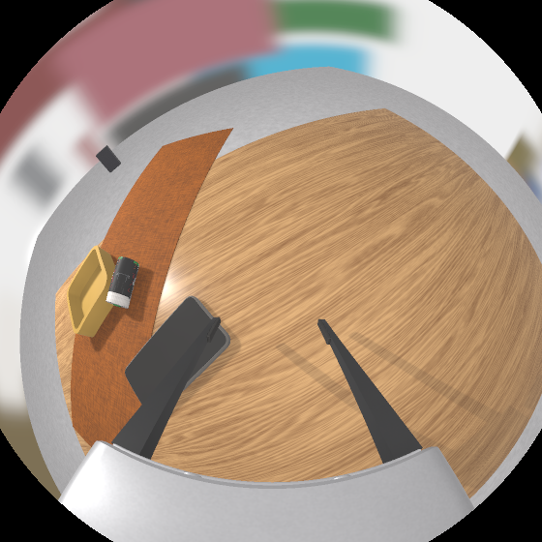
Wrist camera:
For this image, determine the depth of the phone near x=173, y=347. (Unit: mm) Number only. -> 171
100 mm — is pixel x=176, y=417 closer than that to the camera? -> No.
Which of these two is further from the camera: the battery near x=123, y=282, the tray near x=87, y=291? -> tray
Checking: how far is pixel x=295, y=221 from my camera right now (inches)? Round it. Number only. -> 9
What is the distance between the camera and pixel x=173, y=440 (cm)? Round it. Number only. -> 14
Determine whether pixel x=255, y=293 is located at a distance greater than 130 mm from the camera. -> Yes.
